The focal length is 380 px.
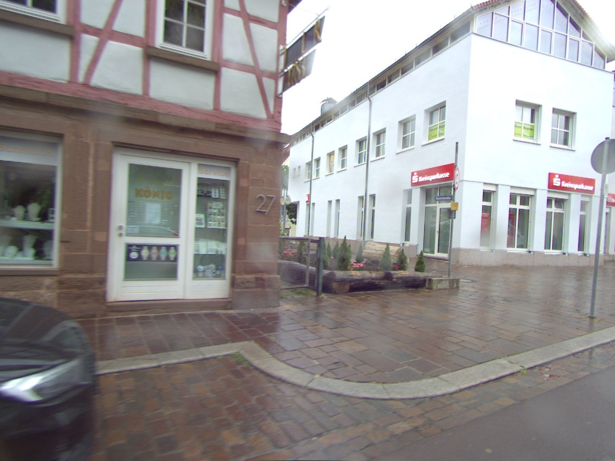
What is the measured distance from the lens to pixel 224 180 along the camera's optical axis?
6.43 m

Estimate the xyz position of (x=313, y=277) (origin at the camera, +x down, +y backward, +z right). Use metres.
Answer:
(0.92, -7.73, 0.12)

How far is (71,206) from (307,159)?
92.3 feet

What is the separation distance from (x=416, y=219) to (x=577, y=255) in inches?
296

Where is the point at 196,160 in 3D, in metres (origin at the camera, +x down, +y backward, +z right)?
(-1.07, -5.99, -1.75)

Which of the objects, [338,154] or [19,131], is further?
[338,154]

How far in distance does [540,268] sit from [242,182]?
15615mm

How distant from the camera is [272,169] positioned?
21.1 feet

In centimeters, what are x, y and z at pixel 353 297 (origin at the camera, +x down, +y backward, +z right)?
(133, -784, 96)

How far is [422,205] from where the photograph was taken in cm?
1782

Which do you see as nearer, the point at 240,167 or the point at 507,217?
the point at 240,167

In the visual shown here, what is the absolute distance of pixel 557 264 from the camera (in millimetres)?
16991

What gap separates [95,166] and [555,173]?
18.1 metres

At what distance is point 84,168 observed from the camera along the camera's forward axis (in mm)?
5150

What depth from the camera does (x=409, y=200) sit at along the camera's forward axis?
1820 cm

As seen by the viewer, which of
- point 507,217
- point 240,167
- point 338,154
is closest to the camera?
point 240,167

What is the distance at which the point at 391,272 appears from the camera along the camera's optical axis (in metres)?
8.75

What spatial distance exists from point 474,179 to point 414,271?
7.97 meters

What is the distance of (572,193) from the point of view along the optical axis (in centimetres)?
1730

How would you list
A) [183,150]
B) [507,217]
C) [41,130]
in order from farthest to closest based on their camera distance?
[507,217] > [183,150] > [41,130]

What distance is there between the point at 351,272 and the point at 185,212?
3.82 metres

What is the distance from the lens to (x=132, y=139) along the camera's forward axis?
5.44 m
